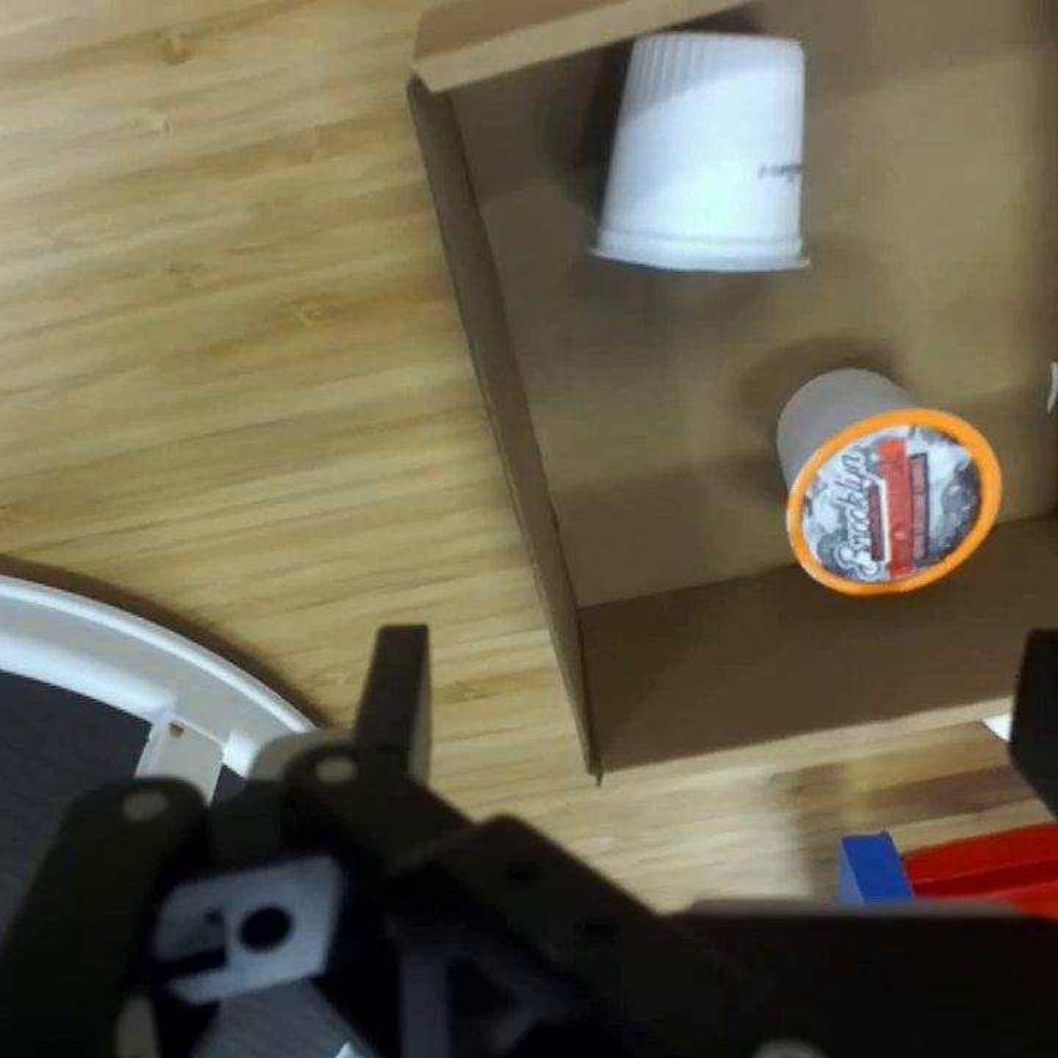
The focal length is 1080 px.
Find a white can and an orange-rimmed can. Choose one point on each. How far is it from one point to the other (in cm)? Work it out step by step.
White can: at (706, 153), depth ≈ 21.4 cm
Orange-rimmed can: at (889, 501), depth ≈ 25.7 cm
Gap across the image ≈ 8.5 cm
Depth gap = 25.7 − 21.4 = 4.3 cm
Total distance = √(gap across the image² + depth gap²) = √(8.5² + 4.3²) = 9.5 cm
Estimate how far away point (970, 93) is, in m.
0.254
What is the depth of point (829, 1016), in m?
0.080
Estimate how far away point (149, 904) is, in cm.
9.4
